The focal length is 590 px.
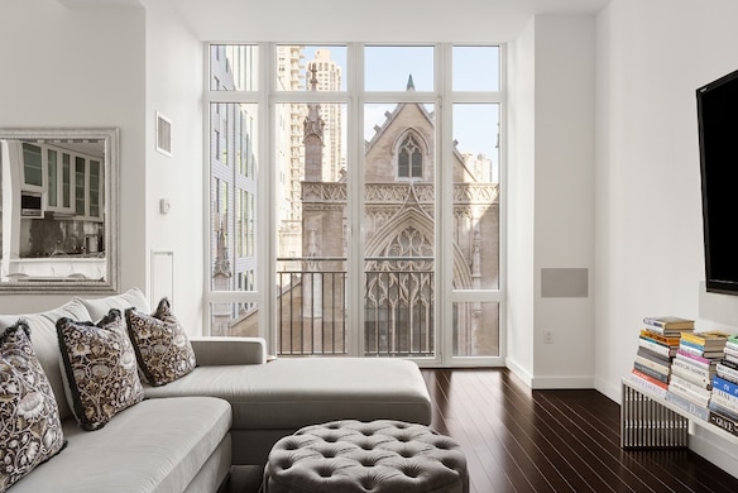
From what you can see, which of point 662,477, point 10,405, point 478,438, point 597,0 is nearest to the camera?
point 10,405

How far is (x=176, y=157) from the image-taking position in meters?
4.90

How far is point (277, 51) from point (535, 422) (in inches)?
160

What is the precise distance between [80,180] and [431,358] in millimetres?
3418

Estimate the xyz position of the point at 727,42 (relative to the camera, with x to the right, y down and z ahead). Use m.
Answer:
(1.83, -1.04, 3.03)

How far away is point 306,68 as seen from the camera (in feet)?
18.9

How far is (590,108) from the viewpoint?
4.85 m

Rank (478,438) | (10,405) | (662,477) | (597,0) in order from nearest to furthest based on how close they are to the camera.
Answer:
(10,405), (662,477), (478,438), (597,0)

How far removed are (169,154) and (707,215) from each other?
374 cm

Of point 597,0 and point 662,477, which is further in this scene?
point 597,0

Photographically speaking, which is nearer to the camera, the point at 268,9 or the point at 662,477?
the point at 662,477

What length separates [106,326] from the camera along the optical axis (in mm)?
2603

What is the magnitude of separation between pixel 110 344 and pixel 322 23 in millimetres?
3571

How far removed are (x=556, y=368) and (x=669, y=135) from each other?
2.11 m

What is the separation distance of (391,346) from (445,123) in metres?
2.21

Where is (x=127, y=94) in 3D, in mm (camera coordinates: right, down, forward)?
(-1674, -1053, 4122)

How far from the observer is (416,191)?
5742 millimetres

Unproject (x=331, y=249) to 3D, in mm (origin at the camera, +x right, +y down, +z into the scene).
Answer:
(-361, 31, 5756)

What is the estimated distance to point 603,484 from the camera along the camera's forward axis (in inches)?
113

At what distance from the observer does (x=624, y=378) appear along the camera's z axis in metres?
3.46

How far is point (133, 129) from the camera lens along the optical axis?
4.12m

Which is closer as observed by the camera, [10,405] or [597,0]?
[10,405]

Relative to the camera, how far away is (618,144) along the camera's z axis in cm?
438
